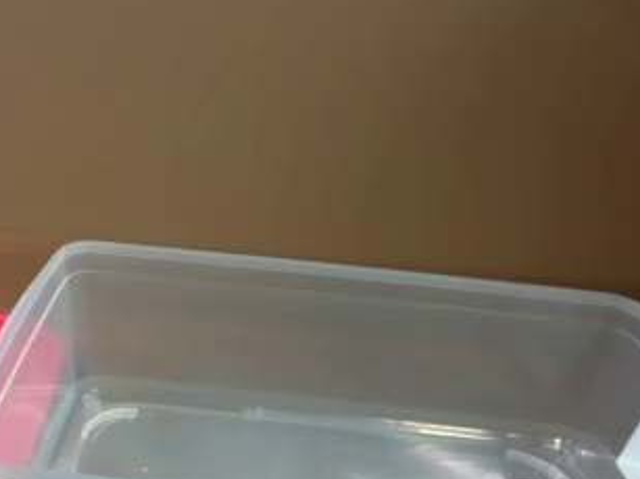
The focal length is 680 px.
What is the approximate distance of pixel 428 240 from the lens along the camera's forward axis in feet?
2.134

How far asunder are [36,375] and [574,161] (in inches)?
19.83

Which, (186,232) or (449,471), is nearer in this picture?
(449,471)

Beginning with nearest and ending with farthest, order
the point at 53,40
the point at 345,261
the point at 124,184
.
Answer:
1. the point at 53,40
2. the point at 124,184
3. the point at 345,261

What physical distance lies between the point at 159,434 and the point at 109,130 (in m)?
0.301

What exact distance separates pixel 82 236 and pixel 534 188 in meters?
0.405

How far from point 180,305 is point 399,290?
0.116 meters

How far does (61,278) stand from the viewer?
1.052 feet

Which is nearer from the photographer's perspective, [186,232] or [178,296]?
[178,296]

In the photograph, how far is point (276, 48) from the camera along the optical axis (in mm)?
560

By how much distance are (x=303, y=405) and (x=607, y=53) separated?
1.289ft

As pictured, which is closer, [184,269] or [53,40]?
[184,269]

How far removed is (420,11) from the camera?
0.565 metres

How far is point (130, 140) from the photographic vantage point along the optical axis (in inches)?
22.56

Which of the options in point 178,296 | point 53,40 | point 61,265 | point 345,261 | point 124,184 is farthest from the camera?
point 345,261

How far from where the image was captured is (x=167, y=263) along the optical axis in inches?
13.66

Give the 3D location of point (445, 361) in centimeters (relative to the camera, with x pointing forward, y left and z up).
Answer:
(39.2, -6.6, -6.7)

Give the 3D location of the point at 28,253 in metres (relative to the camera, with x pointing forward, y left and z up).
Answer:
(0.558, 0.255, -0.011)

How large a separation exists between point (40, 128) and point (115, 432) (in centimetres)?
31.2

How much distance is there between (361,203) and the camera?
626 millimetres

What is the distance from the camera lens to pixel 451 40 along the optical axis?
579 millimetres

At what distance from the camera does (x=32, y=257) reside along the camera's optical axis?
551 millimetres

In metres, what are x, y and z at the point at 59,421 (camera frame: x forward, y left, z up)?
(0.345, 0.140, -0.099)
